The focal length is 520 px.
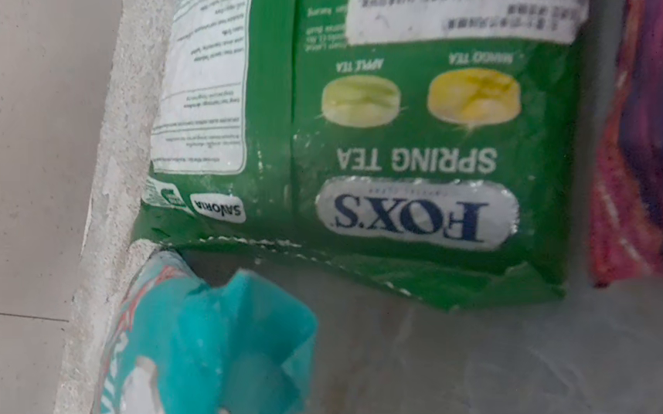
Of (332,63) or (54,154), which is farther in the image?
(54,154)

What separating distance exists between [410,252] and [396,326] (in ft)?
0.075

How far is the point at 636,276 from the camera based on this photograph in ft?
0.409

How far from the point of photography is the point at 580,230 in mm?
141

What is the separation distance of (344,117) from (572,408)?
0.080 m

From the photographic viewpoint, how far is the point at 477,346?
0.143 metres

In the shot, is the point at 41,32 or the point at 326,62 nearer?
the point at 326,62

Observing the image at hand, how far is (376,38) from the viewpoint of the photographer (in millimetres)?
141

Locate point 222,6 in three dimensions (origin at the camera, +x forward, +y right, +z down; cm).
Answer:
(16.8, -3.5, -5.8)

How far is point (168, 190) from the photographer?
17.4 cm

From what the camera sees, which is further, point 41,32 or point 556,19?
point 41,32

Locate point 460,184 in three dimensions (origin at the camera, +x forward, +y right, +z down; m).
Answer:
(0.134, 0.026, -0.003)

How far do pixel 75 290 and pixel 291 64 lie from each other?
23.6cm

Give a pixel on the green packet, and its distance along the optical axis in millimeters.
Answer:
[379,117], 138 millimeters

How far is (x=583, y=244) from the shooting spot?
0.458ft

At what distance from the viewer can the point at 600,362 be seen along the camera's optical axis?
13.5 cm

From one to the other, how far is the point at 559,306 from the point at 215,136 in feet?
0.317

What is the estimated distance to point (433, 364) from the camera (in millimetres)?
146
